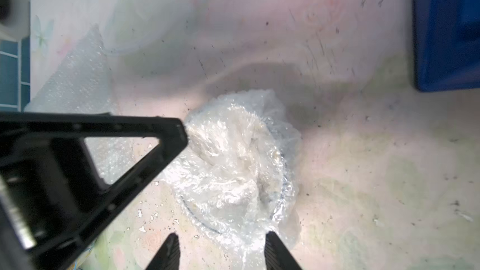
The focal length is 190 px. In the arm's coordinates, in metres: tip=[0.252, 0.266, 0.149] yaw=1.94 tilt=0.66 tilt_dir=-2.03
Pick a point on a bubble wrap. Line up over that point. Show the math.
Bubble wrap: pixel (230, 178)
Spot straight below the gripper: (260, 190)
Offset right in the image: about -0.029 m
Offset up in the image: about 0.007 m
Image right, in the arm's axes = (cos(yaw), sin(yaw)) = (cos(1.94), sin(1.94)) = (-0.361, 0.933)
Image up, in the arm's axes = (-sin(yaw), cos(yaw)) = (-0.933, -0.361)
Move = offset right * image right + offset up * image up = -0.029 * (-0.361, 0.933) + 0.007 * (-0.933, -0.361) = (0.004, -0.030) m
Target = tip + move = (0.252, 0.266) + (0.004, -0.030) = (0.256, 0.236) m
Distance to move = sqrt(0.004^2 + (-0.030)^2) = 0.030 m
Lined up to begin with (within 0.02 m)? 0.030 >= 0.02, so no
